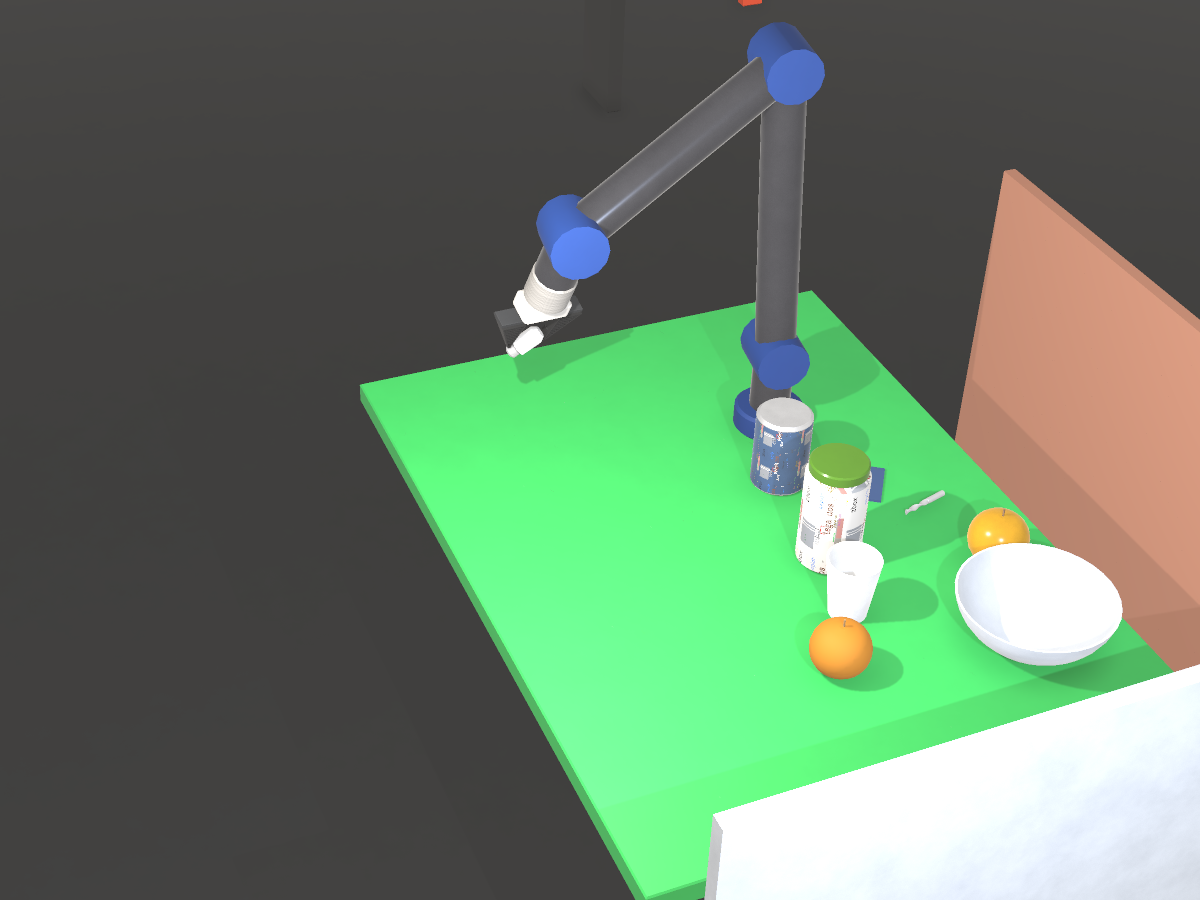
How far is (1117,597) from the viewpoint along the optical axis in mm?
2192

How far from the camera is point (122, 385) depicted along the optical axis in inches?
152.11

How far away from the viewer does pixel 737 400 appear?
2.535 meters

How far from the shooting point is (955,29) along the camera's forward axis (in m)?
5.422

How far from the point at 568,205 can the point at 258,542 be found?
4.870ft

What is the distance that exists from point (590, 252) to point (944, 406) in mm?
1872

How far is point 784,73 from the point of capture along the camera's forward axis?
2.189 metres

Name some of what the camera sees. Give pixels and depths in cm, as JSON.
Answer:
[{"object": "bowl", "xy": [1037, 603], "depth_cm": 226.3}, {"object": "plug", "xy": [525, 341], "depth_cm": 236.1}]

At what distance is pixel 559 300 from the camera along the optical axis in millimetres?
2263

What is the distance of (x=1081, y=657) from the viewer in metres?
2.138

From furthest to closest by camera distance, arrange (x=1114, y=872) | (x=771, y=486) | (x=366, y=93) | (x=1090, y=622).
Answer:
(x=366, y=93), (x=771, y=486), (x=1090, y=622), (x=1114, y=872)

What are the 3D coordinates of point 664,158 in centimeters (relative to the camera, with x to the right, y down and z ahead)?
(7.6, -34.2, 218.9)

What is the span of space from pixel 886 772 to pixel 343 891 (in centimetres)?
137.4

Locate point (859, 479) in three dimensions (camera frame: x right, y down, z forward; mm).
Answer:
(309, 35, 2218)

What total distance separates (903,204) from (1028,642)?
99.38 inches

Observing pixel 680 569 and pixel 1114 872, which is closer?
pixel 1114 872

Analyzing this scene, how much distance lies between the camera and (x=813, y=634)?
2143 mm

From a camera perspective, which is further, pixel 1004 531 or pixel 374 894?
pixel 374 894
